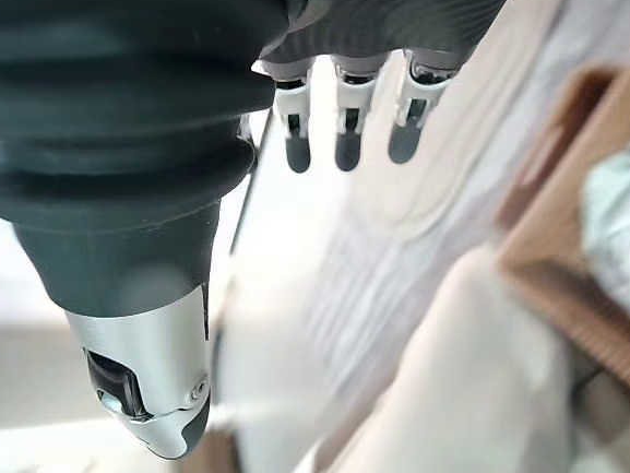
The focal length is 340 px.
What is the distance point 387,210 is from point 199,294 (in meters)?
0.989

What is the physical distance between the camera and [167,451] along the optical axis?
8.3cm

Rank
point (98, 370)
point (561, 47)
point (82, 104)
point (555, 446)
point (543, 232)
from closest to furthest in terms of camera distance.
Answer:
1. point (82, 104)
2. point (98, 370)
3. point (555, 446)
4. point (543, 232)
5. point (561, 47)

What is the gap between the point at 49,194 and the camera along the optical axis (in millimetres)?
44

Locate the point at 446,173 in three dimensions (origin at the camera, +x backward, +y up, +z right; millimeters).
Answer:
(-861, 154, 320)

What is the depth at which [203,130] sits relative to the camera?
56 mm

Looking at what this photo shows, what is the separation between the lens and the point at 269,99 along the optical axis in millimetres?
71

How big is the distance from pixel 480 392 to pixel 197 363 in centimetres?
42.2

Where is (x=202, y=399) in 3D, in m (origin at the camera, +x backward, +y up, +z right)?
(-0.083, -0.041, -0.028)

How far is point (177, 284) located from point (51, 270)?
19mm

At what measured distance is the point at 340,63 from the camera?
130mm

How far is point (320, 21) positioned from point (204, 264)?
75 mm

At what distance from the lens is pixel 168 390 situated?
0.070 metres

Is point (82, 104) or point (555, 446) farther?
point (555, 446)

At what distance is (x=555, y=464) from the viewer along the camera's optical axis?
35.3cm

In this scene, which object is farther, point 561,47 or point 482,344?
point 561,47

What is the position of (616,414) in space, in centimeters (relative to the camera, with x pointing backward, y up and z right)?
(-36.7, -19.0, 32.1)

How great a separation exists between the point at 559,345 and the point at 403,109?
411 millimetres

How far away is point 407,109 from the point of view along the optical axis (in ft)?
0.520

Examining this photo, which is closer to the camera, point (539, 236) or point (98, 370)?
point (98, 370)

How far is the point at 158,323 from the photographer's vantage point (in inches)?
2.41

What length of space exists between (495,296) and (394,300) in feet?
1.630

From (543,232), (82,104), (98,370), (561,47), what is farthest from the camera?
(561,47)
